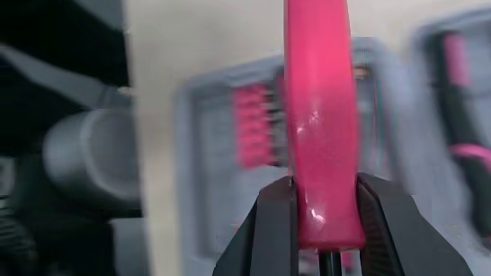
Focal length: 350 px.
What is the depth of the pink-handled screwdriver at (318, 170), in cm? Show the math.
Real span ≈ 1.6 cm
Endpoints: (293, 173), (356, 168)
Apparent span = √((356 - 293)² + (173 - 168)²) = 63 px
Distance from the camera = focal length · real span / apparent span = 350 · 1.6 / 63 = 8.9 cm
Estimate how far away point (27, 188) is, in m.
0.275
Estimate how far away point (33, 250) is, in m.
0.223
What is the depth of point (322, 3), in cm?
10.5
